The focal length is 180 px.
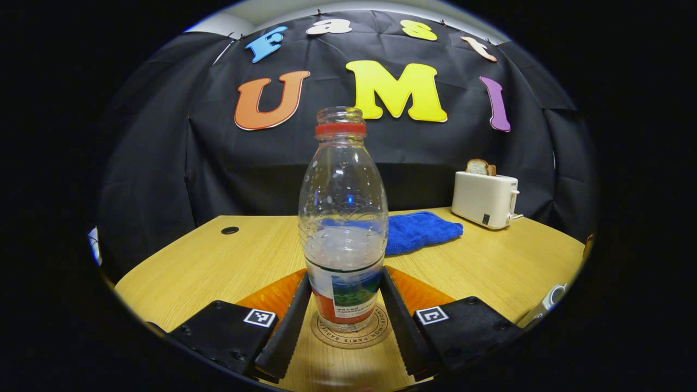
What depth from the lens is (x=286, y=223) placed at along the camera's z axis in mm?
436

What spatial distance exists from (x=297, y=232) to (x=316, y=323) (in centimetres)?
26.6

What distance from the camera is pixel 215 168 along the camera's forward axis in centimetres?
47.7

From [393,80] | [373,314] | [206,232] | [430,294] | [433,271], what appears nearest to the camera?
[430,294]

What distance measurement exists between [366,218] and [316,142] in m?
0.437

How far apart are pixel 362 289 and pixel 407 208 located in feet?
1.498

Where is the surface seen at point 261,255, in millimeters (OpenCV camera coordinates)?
(-155, 118, 268)

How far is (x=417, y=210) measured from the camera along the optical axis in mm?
511

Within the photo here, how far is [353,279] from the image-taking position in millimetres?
95

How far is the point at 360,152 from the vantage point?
96 millimetres

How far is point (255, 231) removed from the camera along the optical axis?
14.71 inches

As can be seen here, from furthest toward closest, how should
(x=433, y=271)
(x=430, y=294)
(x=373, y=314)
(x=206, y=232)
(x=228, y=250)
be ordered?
(x=206, y=232) → (x=228, y=250) → (x=433, y=271) → (x=373, y=314) → (x=430, y=294)

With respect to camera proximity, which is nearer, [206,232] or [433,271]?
[433,271]

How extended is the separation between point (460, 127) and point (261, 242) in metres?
0.686

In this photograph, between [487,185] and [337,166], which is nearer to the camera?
[337,166]

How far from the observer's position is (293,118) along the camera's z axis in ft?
1.525

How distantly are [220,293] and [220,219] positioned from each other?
1.300 feet

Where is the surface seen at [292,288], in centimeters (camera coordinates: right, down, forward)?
(-4.0, 7.3, 10.2)

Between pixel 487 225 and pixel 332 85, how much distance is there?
653mm

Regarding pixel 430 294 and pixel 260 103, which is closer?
pixel 430 294

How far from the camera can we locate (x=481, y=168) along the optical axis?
1.223 ft

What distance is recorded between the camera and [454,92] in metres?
0.414

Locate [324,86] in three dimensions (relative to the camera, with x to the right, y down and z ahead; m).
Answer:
(-0.077, -0.416, 0.452)
